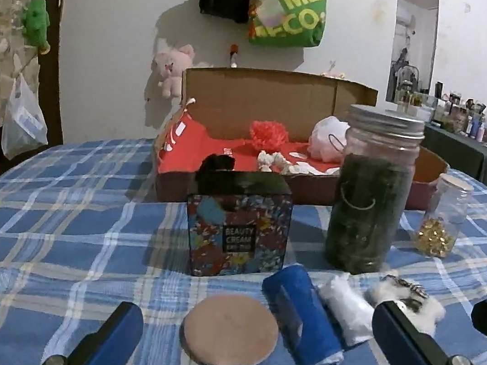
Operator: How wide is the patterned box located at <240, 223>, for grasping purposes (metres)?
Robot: about 0.068 m
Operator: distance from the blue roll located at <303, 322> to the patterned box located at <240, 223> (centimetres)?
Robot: about 7.5 cm
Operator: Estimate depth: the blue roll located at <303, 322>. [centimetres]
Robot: about 15.5 cm
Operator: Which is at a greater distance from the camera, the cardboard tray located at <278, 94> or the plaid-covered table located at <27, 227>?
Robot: the cardboard tray
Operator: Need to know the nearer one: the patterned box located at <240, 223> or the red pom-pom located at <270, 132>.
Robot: the patterned box
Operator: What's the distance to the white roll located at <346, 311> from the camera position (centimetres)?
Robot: about 15.6 cm
